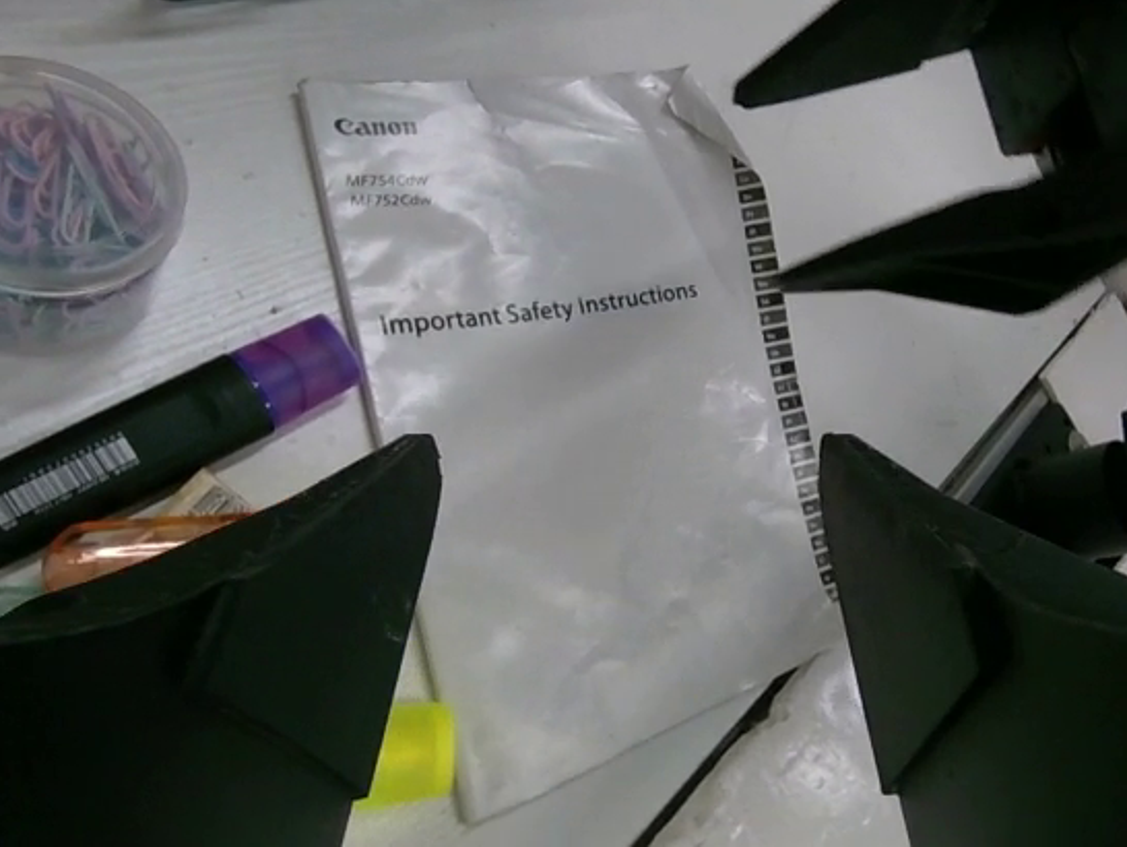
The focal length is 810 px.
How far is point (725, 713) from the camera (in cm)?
31.5
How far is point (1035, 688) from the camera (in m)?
0.066
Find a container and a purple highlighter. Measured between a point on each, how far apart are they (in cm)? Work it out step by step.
Container: at (85, 170), depth ≈ 19.6 cm
Purple highlighter: at (133, 453), depth ≈ 21.3 cm
Offset in the image plane ≈ 7.1 cm
Depth offset = 21.3 - 19.6 = 1.7 cm
Total distance = √(offset in the image plane² + depth offset²) = √(7.1² + 1.7²) = 7.3 cm
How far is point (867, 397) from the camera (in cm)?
43.6
